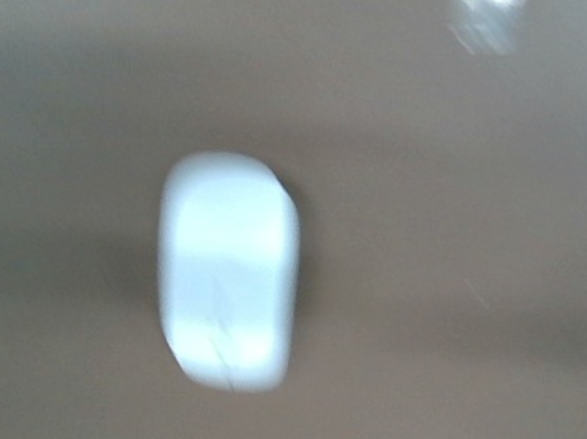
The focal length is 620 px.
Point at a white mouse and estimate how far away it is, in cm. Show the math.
Pixel: (229, 221)
Edge pixels: (159, 272), (296, 272)
Apparent span = 296 - 159 = 137 px
Real span ≈ 7.0 cm
Depth = focal length · real span / apparent span = 620 · 7.0 / 137 = 31.7 cm
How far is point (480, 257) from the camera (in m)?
0.309
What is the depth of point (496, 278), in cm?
31.3
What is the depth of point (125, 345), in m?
0.333
